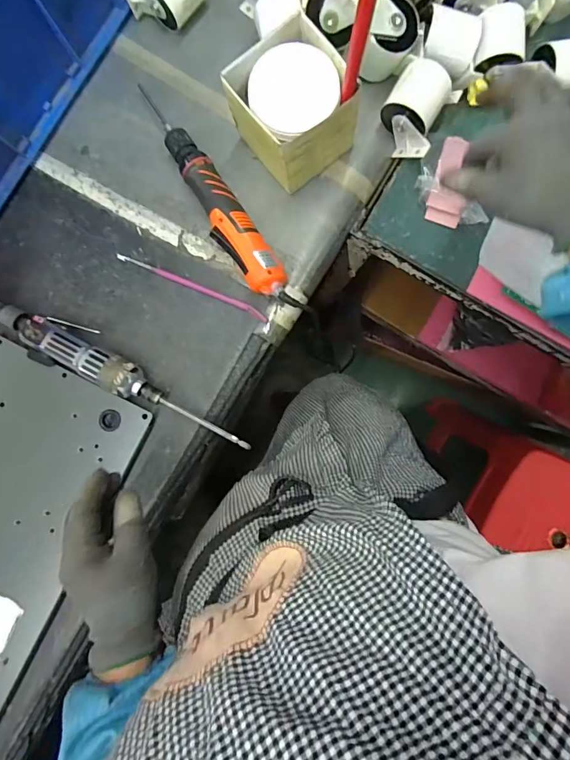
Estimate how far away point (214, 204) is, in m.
0.459
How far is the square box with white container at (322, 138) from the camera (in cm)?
45.7
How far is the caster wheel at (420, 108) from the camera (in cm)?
48.7
